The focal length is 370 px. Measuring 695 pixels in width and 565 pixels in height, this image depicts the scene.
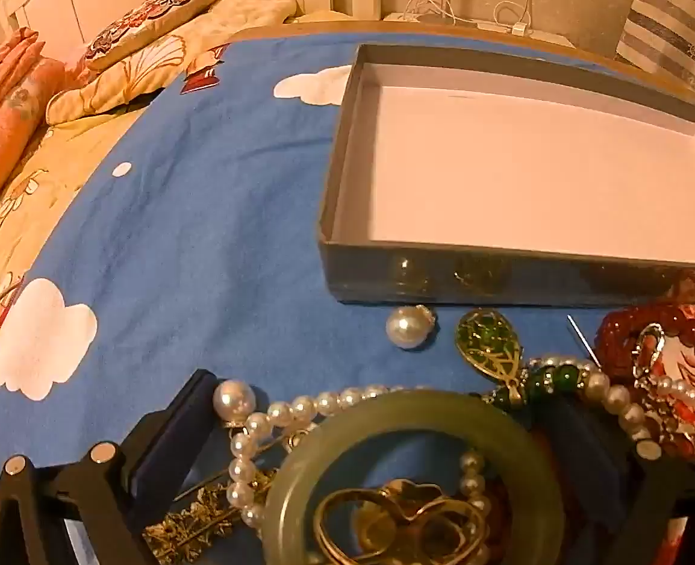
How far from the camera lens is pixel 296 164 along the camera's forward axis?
179 mm

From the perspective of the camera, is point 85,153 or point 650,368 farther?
point 85,153

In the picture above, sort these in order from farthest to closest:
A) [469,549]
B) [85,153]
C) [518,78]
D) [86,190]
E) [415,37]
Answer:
[85,153], [415,37], [518,78], [86,190], [469,549]

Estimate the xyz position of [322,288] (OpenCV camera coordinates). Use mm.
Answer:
(-9, 2, 136)

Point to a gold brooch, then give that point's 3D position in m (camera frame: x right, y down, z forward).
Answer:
(191,530), at (-0.048, 0.074, 0.086)

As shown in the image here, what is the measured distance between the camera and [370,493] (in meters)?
0.085

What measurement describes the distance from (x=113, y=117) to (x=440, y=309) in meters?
0.799

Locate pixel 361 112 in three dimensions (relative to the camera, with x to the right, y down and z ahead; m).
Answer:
(0.006, -0.093, 0.189)

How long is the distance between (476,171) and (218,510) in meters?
0.175

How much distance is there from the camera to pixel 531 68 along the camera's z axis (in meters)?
0.196

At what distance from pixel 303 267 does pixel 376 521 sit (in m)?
0.094

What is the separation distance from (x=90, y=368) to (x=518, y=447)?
5.97 inches

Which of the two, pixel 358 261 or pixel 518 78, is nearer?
pixel 358 261

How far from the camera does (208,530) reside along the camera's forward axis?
0.286 feet

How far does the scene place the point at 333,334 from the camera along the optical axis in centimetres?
12.6

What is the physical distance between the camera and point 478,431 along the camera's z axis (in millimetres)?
85

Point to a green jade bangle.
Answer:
(316,482)

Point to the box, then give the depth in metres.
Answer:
(497, 277), 0.111 metres

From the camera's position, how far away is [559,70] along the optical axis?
192 millimetres

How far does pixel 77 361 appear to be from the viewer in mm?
122

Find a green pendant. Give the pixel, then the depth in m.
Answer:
[489,347], 0.112 m

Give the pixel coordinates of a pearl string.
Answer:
[280,409]
